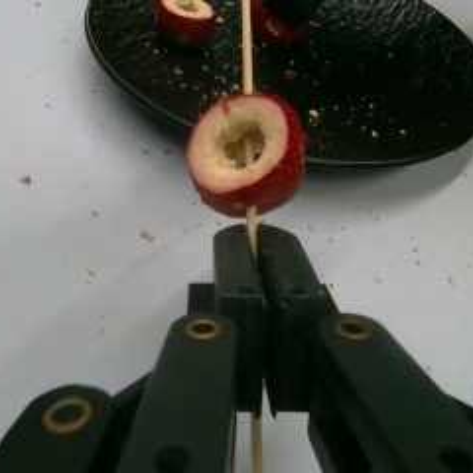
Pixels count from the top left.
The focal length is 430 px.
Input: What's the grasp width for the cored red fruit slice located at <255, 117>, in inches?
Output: 1.0
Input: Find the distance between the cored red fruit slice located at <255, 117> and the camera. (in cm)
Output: 8.9
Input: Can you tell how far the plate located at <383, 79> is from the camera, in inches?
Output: 8.9
